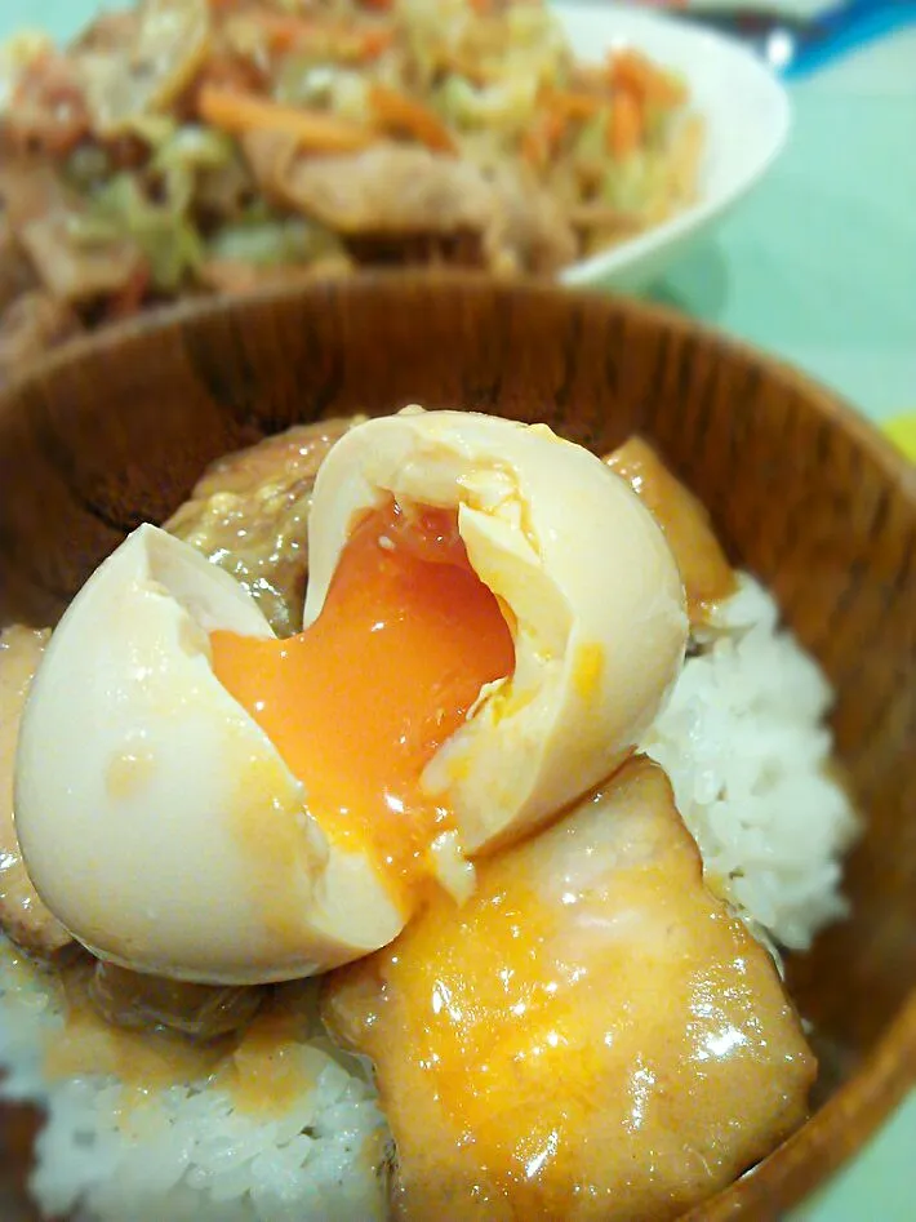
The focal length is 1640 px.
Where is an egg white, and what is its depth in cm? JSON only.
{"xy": [178, 792], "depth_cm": 15.1}
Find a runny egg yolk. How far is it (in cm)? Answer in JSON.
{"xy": [377, 683], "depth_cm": 16.8}
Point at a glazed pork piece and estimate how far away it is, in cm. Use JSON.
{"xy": [263, 515], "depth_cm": 19.3}
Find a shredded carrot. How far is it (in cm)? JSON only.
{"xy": [279, 120], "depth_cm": 31.2}
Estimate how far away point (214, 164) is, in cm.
31.7
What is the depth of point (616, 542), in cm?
16.3
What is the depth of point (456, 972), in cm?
16.0
